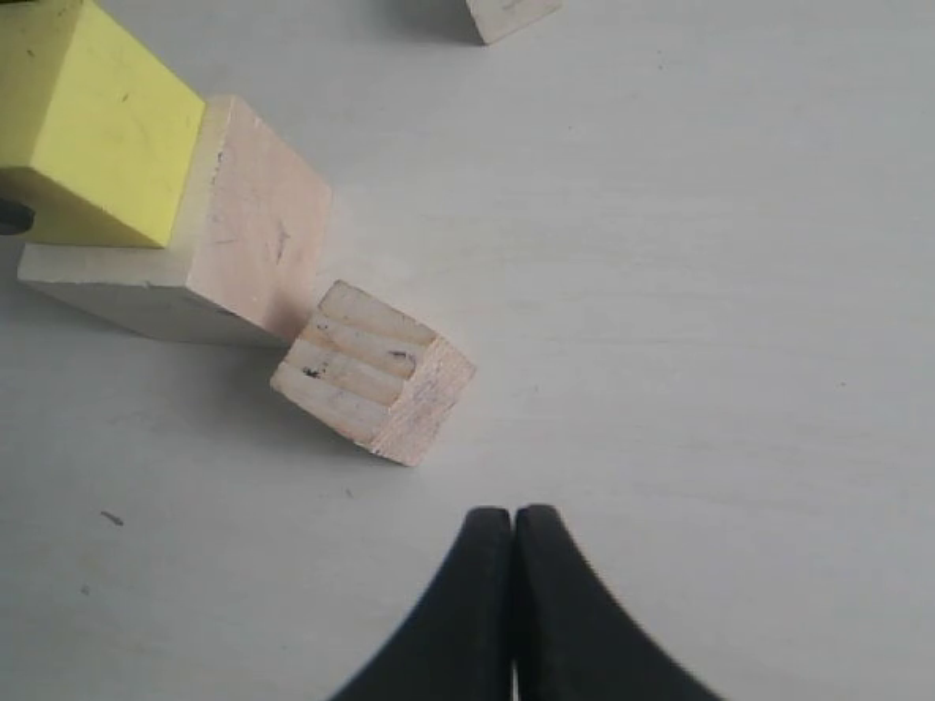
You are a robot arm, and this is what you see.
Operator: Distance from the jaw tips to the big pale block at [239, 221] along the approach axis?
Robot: 204 millimeters
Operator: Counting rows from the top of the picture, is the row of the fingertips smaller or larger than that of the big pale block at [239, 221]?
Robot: larger
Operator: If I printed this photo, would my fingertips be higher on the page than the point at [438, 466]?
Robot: nope
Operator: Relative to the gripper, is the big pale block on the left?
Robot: yep
